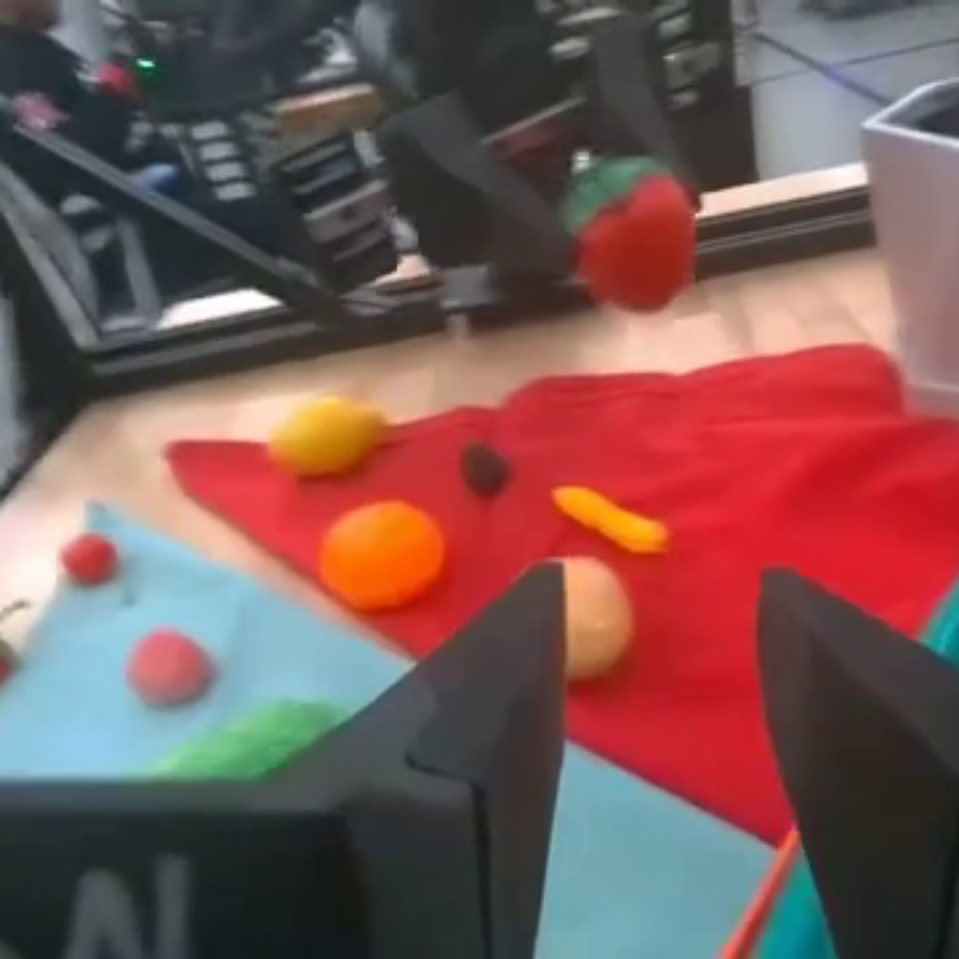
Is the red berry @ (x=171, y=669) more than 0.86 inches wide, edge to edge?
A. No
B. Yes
B
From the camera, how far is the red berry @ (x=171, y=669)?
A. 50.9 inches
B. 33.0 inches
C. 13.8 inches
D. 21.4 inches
C
